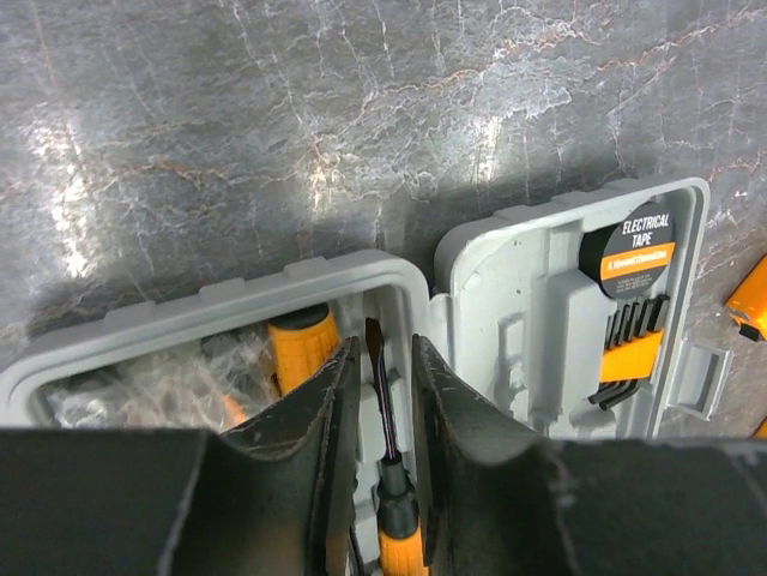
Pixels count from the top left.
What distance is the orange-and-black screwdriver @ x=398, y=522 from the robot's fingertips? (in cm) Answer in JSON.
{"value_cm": 9.3}
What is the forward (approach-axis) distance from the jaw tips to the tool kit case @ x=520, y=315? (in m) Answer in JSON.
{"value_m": 0.038}
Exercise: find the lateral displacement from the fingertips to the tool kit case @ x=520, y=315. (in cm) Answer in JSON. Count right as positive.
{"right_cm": 5.7}
